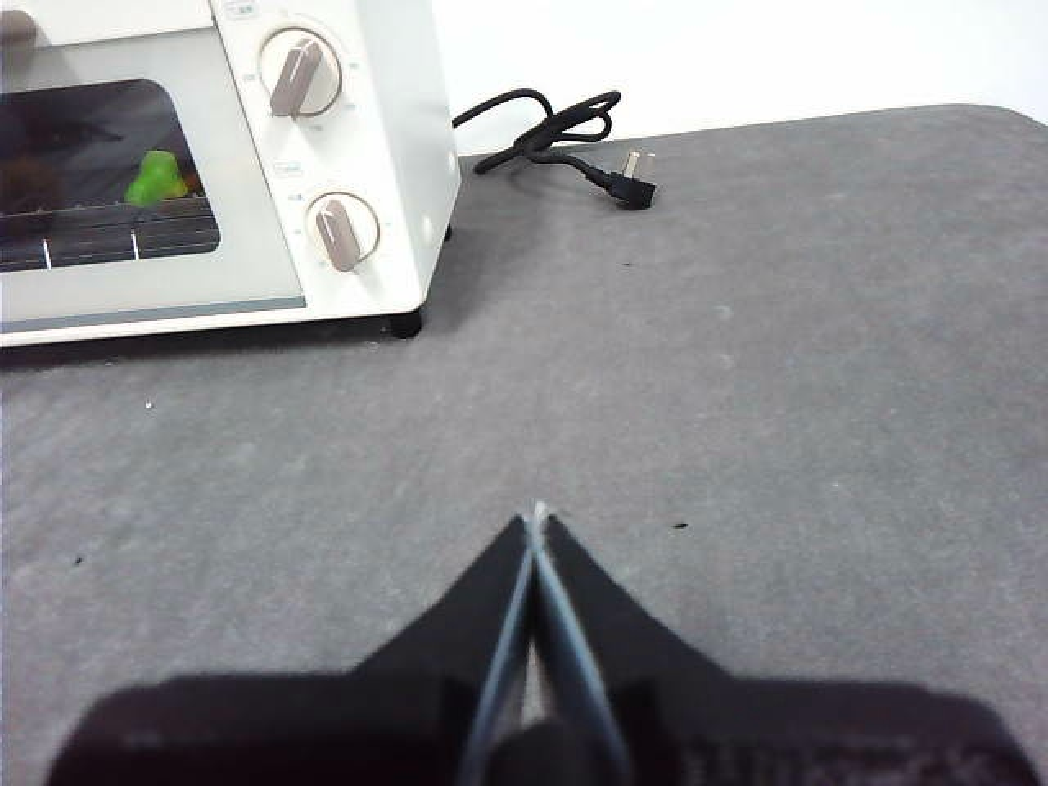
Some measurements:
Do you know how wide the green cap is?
0.028 meters
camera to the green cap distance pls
0.377 meters
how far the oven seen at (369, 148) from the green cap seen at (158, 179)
0.115 meters
